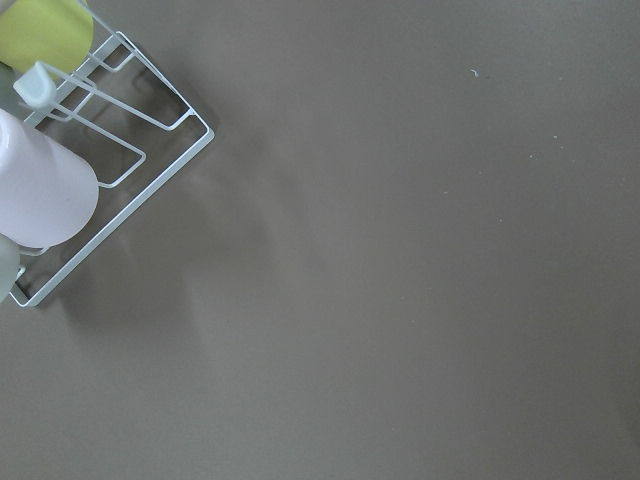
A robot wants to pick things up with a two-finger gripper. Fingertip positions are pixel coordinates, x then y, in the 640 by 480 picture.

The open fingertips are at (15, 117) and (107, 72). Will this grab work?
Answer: Yes

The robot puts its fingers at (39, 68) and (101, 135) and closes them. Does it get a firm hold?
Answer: Yes

